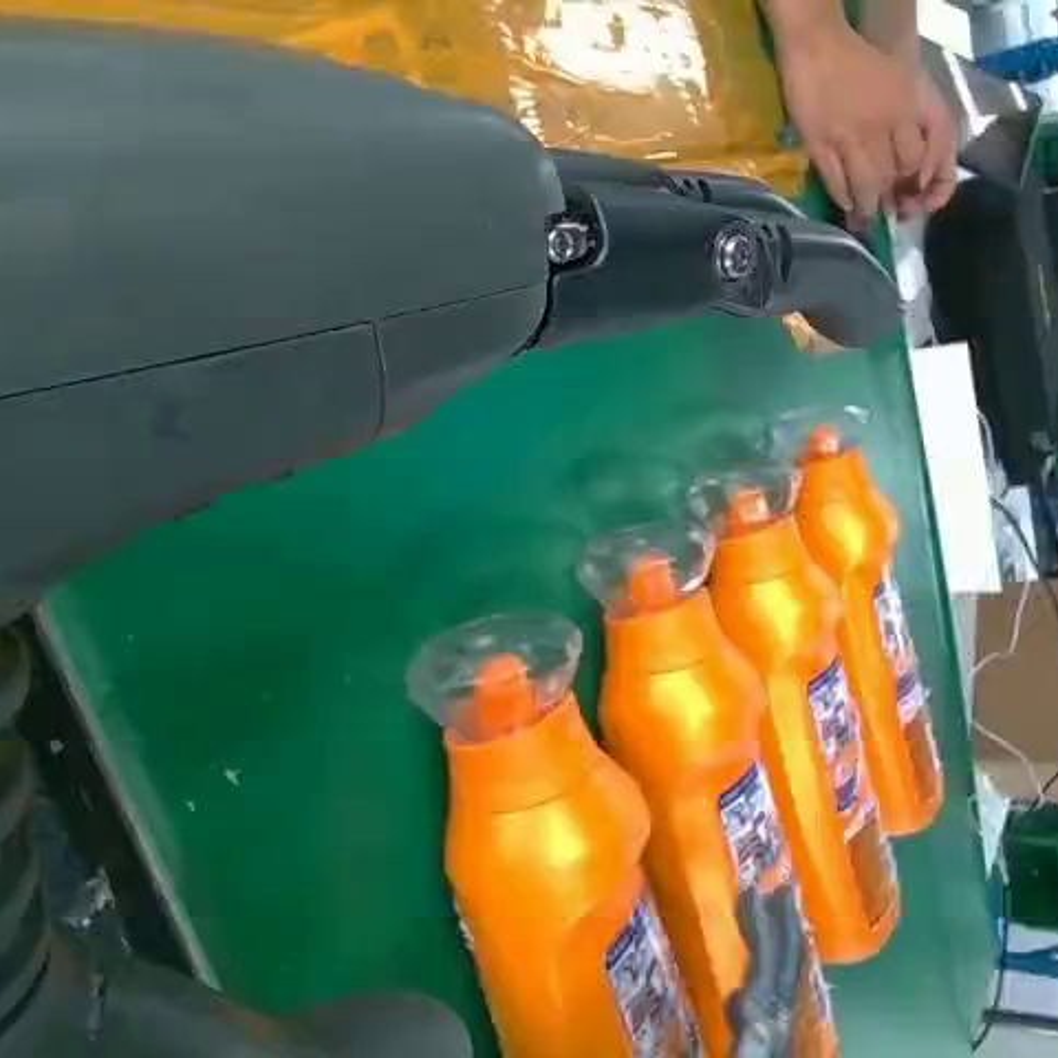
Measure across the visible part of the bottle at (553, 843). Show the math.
Physical span ≈ 7.4 cm
Edge pixels: (446, 868), (648, 823)
Span in pixels = √((648 − 446)² + (868 − 823)²) = 207 px
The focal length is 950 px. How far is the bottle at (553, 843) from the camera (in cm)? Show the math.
Depth = focal length × physical span / span in pixels = 950 × 7.4 / 207 = 34.0 cm
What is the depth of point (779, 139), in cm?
70.8
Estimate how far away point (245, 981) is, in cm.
28.0
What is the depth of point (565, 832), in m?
0.33
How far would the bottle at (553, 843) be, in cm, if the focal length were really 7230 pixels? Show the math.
Depth = focal length × physical span / span in pixels = 7230 × 7.4 / 207 = 258.5 cm
